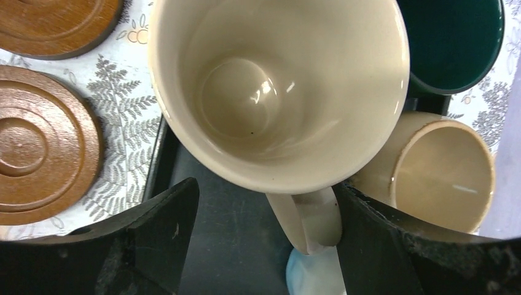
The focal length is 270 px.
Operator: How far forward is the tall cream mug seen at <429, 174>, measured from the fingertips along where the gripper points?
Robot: 4.3 centimetres
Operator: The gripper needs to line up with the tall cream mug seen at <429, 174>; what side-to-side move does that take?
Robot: right 13.9 centimetres
